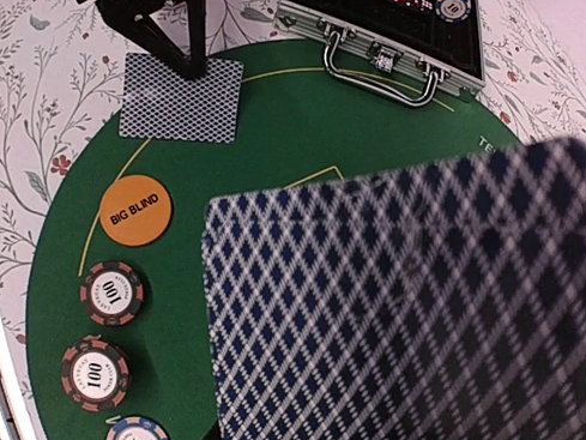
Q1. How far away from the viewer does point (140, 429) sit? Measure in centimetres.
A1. 21.2 centimetres

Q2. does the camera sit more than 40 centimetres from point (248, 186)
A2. no

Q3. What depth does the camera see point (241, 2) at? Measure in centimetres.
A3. 34.2 centimetres

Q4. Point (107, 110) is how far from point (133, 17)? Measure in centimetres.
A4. 8.5 centimetres

